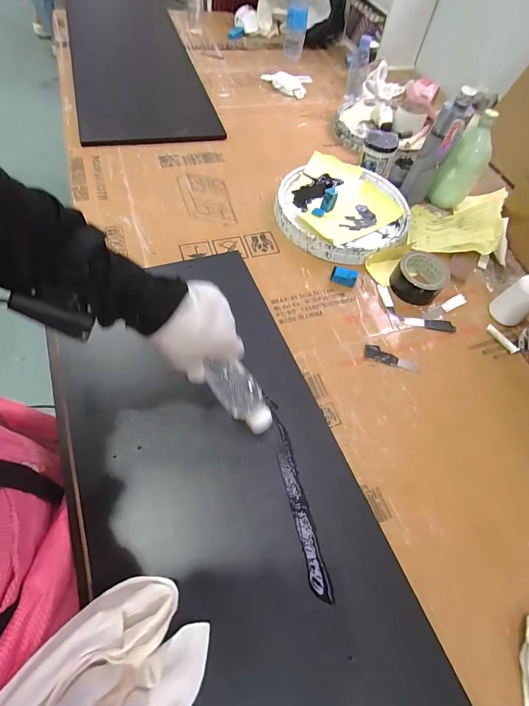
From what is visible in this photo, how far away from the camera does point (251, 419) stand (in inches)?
17.97

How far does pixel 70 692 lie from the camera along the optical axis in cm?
29.9

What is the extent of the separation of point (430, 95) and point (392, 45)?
0.283 metres

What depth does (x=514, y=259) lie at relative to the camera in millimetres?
739

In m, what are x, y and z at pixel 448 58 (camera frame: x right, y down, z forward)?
(0.586, -0.934, 1.088)

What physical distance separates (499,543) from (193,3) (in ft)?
4.950

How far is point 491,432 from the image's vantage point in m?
0.542

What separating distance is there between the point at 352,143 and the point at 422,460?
77.6cm

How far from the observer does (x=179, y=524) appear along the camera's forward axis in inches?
17.01

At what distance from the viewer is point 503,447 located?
53.2 cm

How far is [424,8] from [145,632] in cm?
156.6

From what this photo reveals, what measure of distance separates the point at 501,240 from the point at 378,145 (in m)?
0.344

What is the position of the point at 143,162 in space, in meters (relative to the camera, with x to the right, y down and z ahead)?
(-0.286, -0.448, 0.806)

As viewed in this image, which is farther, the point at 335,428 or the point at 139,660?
the point at 335,428

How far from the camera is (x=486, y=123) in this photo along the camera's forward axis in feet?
2.146

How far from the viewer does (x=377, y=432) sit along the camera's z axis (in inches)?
20.82

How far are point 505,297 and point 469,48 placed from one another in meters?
0.969

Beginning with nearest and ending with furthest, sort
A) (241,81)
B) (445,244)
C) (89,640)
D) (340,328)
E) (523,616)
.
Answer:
(89,640)
(523,616)
(340,328)
(445,244)
(241,81)

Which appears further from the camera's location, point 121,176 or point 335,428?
point 121,176

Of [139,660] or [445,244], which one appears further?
[445,244]

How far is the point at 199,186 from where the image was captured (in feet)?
2.543

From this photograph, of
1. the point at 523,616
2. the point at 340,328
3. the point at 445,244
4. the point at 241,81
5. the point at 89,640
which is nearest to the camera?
the point at 89,640

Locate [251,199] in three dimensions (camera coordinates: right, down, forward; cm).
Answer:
(-3.0, -35.0, 78.0)
